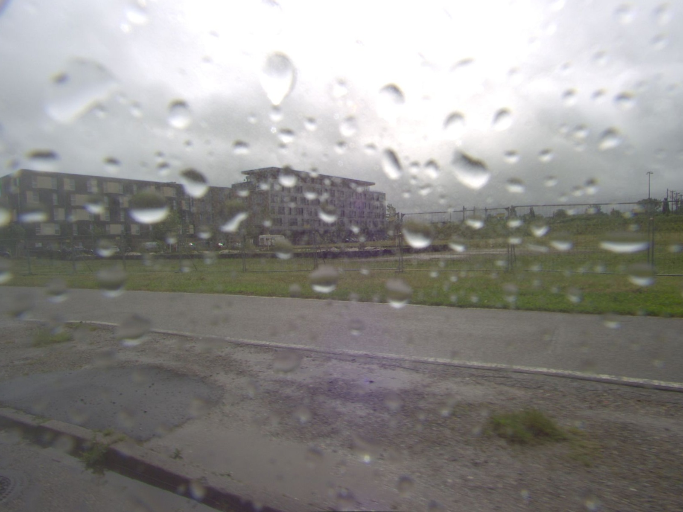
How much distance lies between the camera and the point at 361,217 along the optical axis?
48.1ft

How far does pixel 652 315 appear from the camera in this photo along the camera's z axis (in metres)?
6.06

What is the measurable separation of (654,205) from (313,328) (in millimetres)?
9514

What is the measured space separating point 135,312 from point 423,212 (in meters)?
8.93

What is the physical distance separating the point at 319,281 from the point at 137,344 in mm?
6153

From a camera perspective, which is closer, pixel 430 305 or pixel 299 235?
pixel 430 305

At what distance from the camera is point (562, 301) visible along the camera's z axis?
7342 millimetres

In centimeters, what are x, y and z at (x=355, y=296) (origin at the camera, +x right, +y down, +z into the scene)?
(30, 84, 897)

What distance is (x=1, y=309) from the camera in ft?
32.4

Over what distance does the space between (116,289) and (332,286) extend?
6.47 metres

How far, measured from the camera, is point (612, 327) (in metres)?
5.53

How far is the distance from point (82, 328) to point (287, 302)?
12.0 ft

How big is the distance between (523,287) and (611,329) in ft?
12.0

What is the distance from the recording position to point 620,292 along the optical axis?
783 cm

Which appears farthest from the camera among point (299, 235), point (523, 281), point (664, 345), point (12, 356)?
point (299, 235)

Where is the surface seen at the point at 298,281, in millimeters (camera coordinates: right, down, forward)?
(-1179, 693, 11679)

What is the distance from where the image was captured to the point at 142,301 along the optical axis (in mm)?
10092

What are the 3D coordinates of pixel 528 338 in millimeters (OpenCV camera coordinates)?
(2413, 1024, 5308)

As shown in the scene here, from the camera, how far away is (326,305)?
8196mm

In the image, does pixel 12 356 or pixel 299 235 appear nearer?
pixel 12 356

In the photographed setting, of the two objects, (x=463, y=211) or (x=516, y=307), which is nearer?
(x=516, y=307)

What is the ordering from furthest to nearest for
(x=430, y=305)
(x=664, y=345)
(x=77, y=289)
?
(x=77, y=289)
(x=430, y=305)
(x=664, y=345)

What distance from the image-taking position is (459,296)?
26.3 feet
